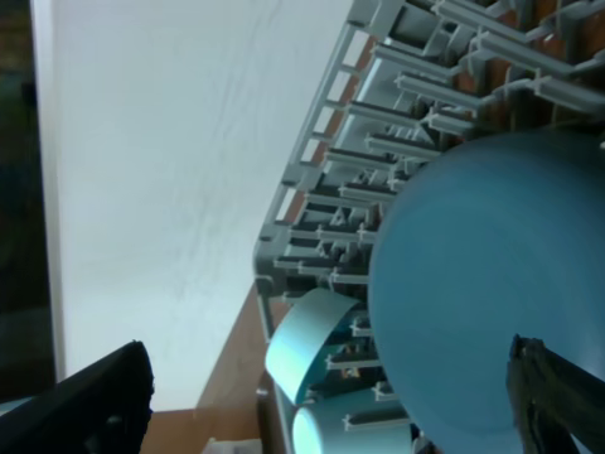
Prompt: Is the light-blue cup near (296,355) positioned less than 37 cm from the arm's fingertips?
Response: Yes

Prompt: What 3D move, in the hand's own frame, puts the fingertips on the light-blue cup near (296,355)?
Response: Left by 2.2 cm, down by 18.1 cm, forward by 20.7 cm

